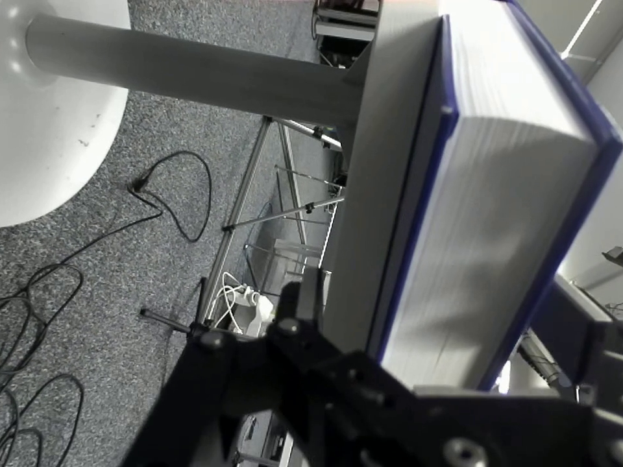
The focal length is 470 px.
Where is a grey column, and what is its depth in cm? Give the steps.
Location: (265, 85)
Endpoints: (187, 99), (198, 42)
Size in pixels = √((198 − 187)² + (99 − 42)²) = 58 px
Real size ≈ 8.6 cm
Depth = focal length × real size / size in pixels = 470 × 8.6 / 58 = 69.7 cm
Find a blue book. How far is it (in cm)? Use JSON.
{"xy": [519, 144], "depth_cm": 11.7}
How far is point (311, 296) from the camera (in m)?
0.14
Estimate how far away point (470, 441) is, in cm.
7.3
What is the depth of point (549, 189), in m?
0.12
